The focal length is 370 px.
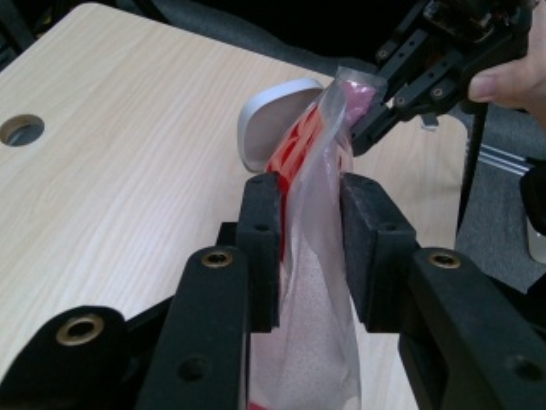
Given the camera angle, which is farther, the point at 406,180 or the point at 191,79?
the point at 191,79

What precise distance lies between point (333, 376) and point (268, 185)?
2.23 inches

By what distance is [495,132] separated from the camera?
134.8 cm

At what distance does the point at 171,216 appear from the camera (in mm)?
400

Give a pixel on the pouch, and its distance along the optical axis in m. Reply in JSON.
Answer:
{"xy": [311, 257], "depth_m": 0.100}

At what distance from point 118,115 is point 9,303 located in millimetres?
239

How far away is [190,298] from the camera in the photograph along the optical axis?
0.213 ft

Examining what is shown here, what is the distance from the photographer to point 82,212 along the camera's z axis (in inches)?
15.56

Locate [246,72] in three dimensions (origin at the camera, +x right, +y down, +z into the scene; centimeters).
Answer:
(-3.7, -18.5, 52.0)

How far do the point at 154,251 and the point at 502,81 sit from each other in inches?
13.04

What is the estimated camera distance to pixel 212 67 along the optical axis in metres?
0.52

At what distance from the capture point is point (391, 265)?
82 millimetres

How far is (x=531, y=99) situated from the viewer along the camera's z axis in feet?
0.87

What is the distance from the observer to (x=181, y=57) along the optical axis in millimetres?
525

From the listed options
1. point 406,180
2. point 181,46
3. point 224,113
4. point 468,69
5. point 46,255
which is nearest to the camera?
point 468,69

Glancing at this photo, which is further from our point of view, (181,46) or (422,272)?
(181,46)

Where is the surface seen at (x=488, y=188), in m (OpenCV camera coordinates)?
(0.732, -0.055, 1.229)

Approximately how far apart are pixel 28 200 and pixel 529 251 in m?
1.28
